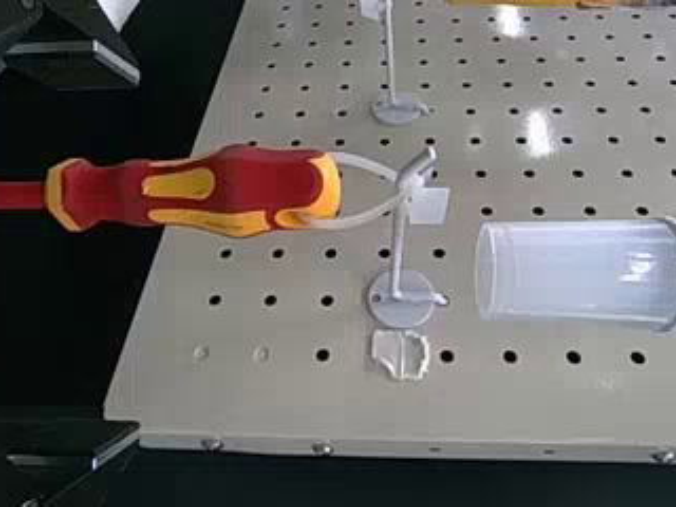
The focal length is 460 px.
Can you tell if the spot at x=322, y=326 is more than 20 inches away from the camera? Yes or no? No.
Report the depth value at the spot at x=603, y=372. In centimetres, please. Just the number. 20.1
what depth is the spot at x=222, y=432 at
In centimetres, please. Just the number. 20.3
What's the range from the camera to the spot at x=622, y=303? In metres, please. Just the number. 0.123
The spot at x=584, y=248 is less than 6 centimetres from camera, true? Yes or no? No.
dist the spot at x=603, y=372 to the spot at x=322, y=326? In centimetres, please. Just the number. 13.1
